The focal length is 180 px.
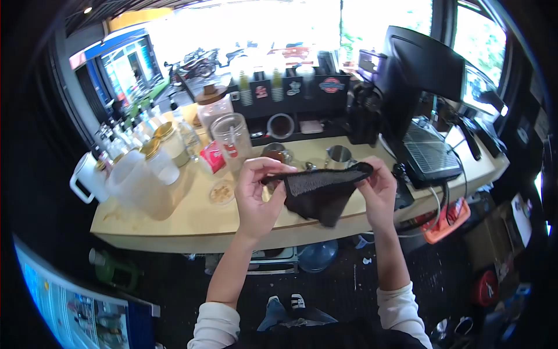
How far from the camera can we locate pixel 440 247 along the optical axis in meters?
1.086

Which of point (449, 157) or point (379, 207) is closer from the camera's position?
point (379, 207)

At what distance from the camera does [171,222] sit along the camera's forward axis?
18.88 inches

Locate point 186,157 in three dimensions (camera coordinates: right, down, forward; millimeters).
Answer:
(-376, -90, 625)

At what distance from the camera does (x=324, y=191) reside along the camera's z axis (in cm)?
32.7

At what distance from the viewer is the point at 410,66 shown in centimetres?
32.4

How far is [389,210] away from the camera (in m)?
0.236

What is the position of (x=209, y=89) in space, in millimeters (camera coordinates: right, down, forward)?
(-258, -321, 535)

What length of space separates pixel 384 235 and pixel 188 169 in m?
0.654

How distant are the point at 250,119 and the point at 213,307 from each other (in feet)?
1.947

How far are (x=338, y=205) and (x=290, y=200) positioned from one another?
0.363ft

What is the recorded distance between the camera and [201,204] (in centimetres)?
52.1

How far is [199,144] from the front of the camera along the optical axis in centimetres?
62.7

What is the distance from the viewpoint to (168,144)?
0.540 m

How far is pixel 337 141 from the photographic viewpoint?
0.662 metres

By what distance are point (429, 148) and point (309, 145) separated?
0.471 m

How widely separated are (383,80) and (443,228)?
110.8 centimetres

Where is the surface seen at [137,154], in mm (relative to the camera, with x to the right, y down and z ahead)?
(-392, -68, 362)

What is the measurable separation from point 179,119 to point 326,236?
25.50 inches
